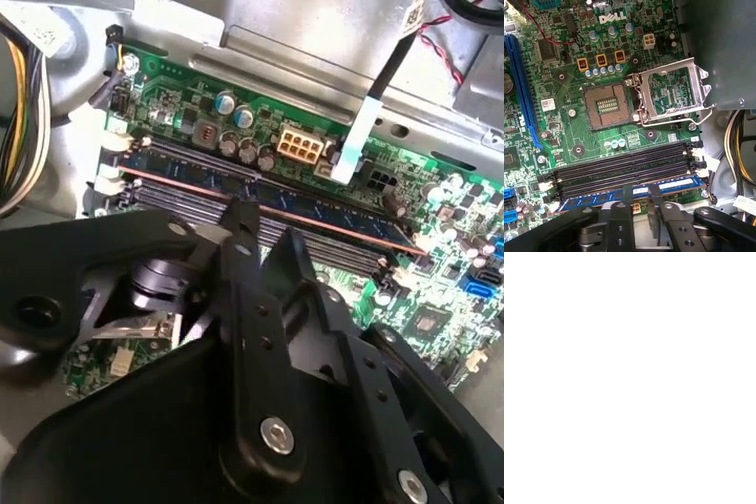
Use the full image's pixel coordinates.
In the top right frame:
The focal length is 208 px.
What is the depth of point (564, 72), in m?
0.206
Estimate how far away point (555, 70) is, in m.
0.206
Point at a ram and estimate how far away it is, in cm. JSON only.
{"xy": [675, 184], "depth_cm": 18.2}
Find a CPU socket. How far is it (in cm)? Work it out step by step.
Location: (607, 105)
Edge pixels: (603, 85), (611, 126)
Apparent size = √((611 - 603)² + (126 - 85)²) = 42 px
Physical size ≈ 4.1 cm
Distance from the camera = focal length · physical size / apparent size = 208 · 4.1 / 42 = 20.3 cm
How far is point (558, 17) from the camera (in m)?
0.202
